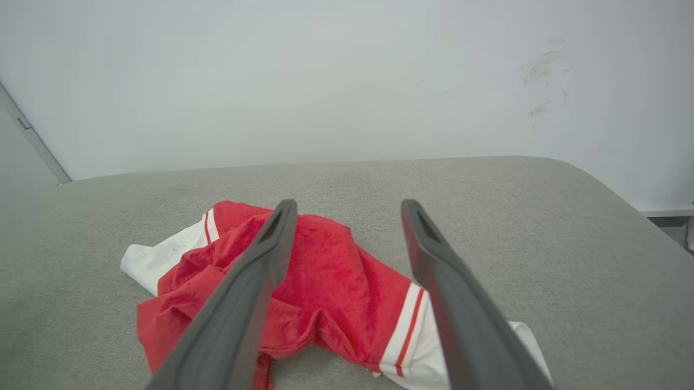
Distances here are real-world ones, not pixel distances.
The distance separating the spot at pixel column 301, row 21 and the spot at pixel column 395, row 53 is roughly 21 cm.
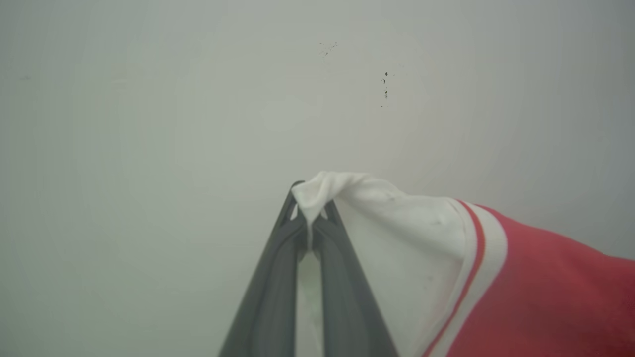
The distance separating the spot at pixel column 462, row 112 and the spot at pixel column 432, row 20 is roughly 16 cm.
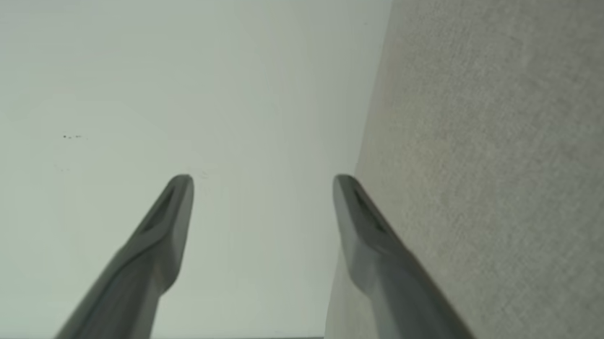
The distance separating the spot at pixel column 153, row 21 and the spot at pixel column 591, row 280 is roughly 60 cm.
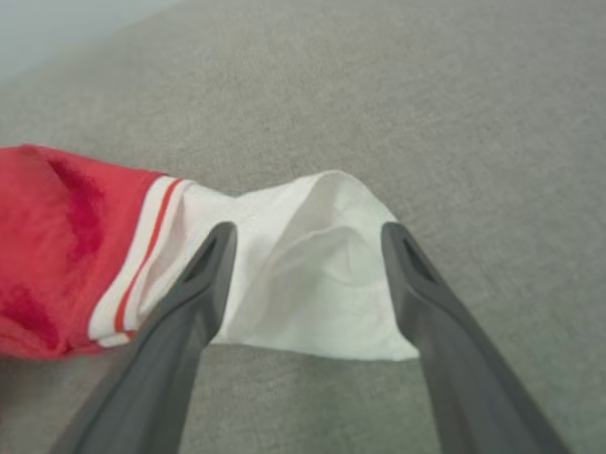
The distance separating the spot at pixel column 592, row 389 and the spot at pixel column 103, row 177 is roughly 21 cm.
